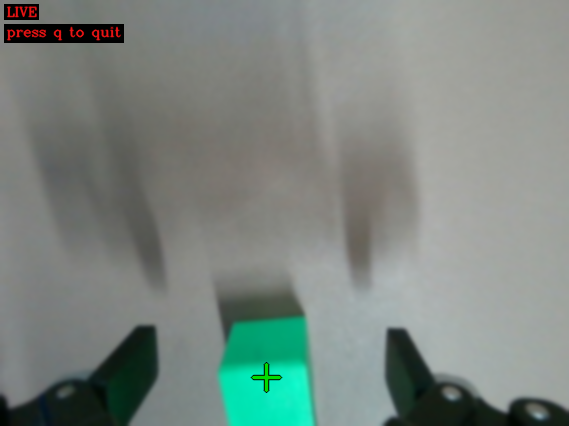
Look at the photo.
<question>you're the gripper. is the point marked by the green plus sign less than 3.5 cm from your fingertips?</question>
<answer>yes</answer>
